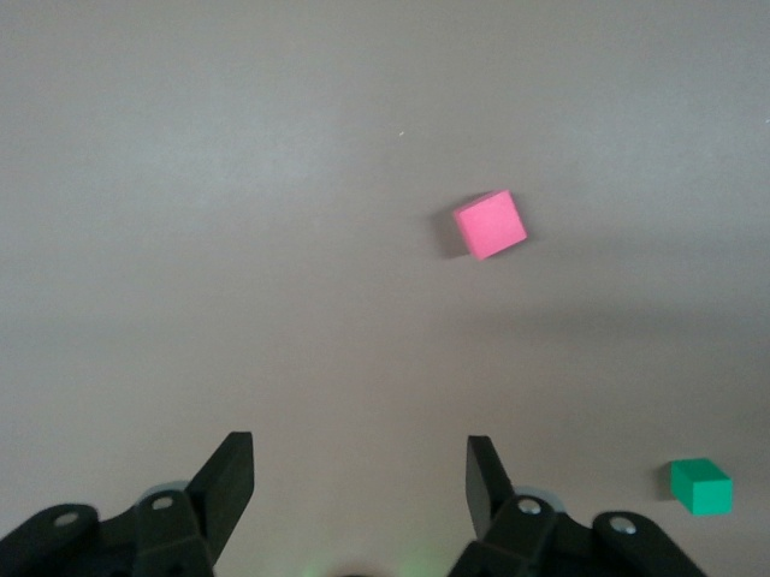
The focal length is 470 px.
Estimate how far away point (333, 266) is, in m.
0.59
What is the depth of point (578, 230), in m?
0.58
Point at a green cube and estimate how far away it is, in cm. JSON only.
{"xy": [702, 486], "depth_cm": 59.4}
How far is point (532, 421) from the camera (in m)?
0.63
